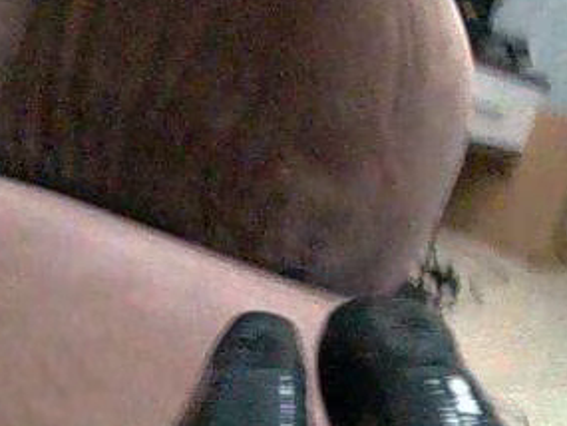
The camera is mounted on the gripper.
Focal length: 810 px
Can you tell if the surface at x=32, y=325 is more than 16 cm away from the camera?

Yes

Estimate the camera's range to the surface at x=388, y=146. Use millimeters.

I'd estimate 554 mm.

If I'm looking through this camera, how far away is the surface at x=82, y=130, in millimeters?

I'd estimate 592 mm.

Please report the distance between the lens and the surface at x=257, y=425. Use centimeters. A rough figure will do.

I'd estimate 7 cm.

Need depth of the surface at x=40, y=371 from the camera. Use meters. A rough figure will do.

Approximately 0.28 m.

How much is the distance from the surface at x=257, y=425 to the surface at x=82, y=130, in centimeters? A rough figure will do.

I'd say 55 cm.

